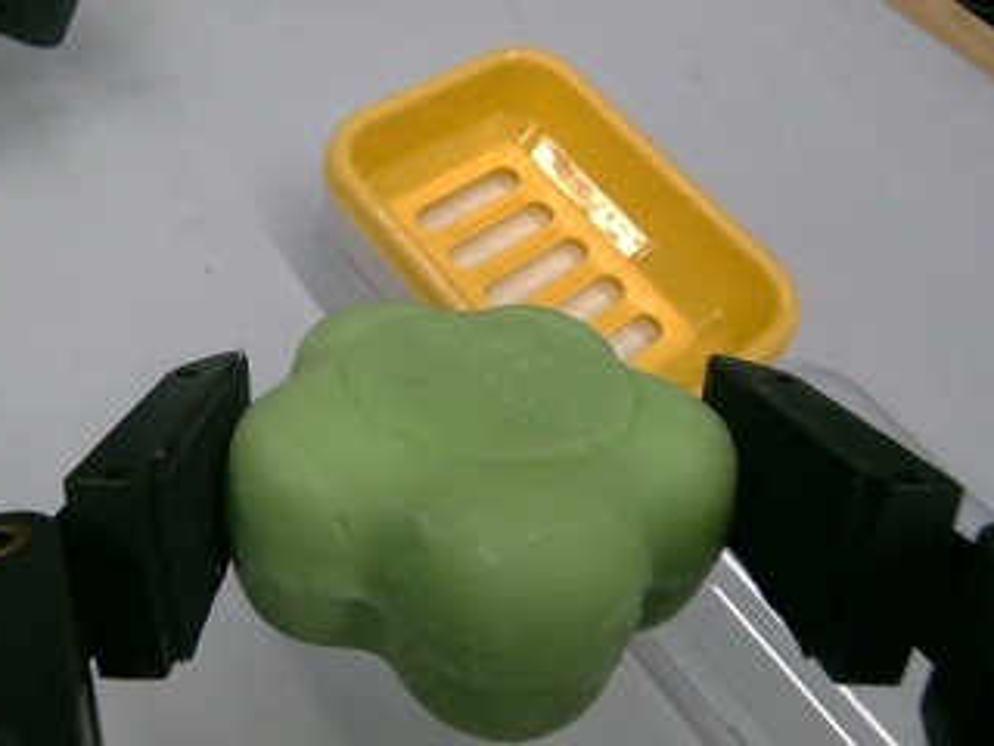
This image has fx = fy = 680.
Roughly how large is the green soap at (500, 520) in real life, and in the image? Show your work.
Actual size ≈ 5.4 cm
Edge pixels: (284, 383), (656, 620)
Size in pixels = √((656 - 284)² + (620 - 383)²) = 441 px
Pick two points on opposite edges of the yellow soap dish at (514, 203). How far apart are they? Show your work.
Actual size ≈ 13.5 cm
Edge pixels: (336, 135), (784, 273)
Size in pixels = √((784 - 336)² + (273 - 135)²) = 469 px
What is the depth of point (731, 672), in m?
0.179
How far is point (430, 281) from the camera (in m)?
0.180
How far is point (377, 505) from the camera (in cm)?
7.0
